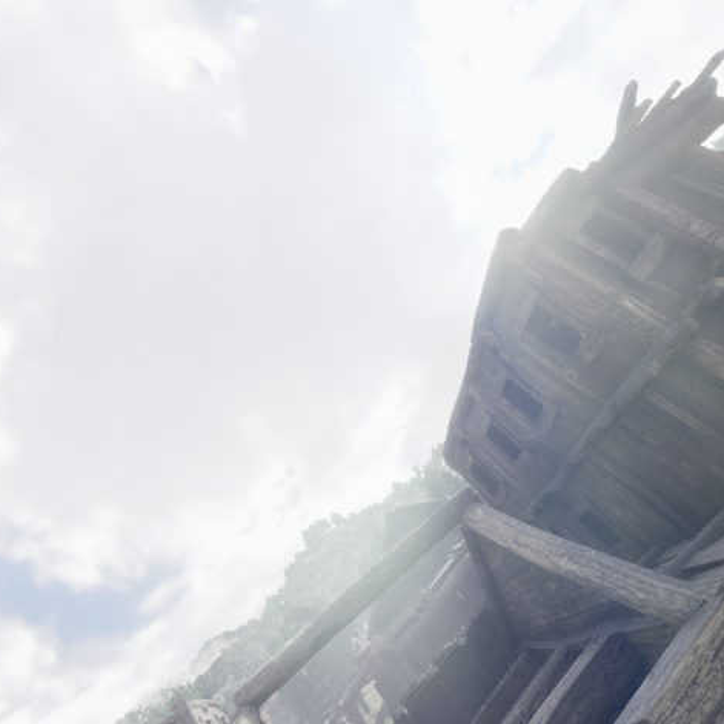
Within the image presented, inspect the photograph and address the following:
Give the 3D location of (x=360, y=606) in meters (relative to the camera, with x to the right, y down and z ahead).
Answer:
(0.04, 4.12, 8.67)

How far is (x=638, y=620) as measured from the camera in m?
5.61

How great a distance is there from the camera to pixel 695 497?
7710 millimetres

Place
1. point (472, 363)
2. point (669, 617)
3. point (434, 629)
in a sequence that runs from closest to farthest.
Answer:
point (669, 617) → point (472, 363) → point (434, 629)

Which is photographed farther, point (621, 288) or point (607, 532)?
point (607, 532)

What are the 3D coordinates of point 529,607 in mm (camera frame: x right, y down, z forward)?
(3090, 4431, 8960)

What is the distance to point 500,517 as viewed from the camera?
8.18 m

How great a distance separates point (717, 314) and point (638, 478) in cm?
337

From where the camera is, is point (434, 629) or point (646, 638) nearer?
point (646, 638)

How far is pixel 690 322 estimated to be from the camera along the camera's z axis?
19.8 ft

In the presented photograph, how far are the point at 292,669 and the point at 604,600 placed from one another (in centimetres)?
509

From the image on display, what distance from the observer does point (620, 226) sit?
765cm

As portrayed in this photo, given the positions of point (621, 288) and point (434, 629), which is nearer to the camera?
point (621, 288)

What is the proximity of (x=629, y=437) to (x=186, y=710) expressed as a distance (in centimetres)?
2000

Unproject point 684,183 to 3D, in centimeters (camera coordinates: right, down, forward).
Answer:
(806, -444, 1125)

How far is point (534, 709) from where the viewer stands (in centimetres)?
751

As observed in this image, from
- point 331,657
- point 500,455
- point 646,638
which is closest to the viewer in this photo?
point 646,638

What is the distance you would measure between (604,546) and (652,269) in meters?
6.73

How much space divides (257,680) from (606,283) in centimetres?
822

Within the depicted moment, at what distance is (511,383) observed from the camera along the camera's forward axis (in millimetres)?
10461

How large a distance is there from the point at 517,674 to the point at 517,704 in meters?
2.04

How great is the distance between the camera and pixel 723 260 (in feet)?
23.4

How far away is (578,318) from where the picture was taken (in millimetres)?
7386
